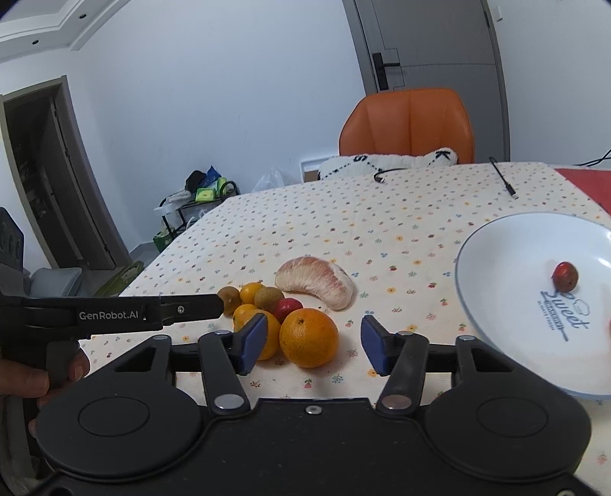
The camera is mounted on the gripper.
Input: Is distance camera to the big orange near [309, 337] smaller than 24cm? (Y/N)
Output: Y
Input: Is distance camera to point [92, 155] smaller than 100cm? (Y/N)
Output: N
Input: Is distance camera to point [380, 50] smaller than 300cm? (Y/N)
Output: Y
